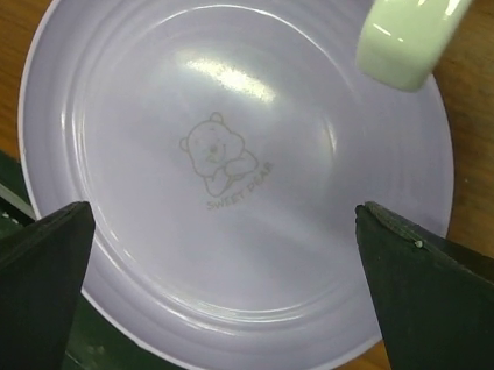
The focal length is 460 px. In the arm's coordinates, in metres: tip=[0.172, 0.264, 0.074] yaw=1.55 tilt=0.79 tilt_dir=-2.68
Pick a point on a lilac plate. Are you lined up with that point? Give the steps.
Lilac plate: pixel (228, 149)
Going straight down, the gripper lands at: (280, 173)
Gap right in the image ≈ -0.024 m
Gap up in the image ≈ 0.008 m
Image right, in the arm's axes = (cos(yaw), sin(yaw)) = (cos(1.55), sin(1.55)) = (0.021, 1.000)
Image up, in the arm's axes = (-sin(yaw), cos(yaw)) = (-1.000, 0.021)
Move = gap right × image right + gap up × image up = -0.024 × (0.021, 1.000) + 0.008 × (-1.000, 0.021) = (-0.009, -0.024) m
Goal = tip + move = (0.172, 0.264) + (-0.009, -0.024) = (0.163, 0.240) m
Distance to move = √((-0.009)² + (-0.024)²) = 0.026 m
Lined up (within 0.02 m)? 0.026 ≥ 0.02, so no
